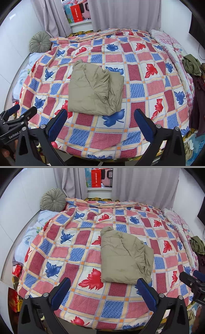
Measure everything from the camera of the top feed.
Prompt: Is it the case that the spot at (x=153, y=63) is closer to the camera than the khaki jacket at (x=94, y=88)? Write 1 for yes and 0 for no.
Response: 0

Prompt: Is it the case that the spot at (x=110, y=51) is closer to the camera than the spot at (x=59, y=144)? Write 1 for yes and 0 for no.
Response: 0

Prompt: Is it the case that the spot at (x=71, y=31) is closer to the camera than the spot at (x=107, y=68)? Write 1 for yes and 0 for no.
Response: 0

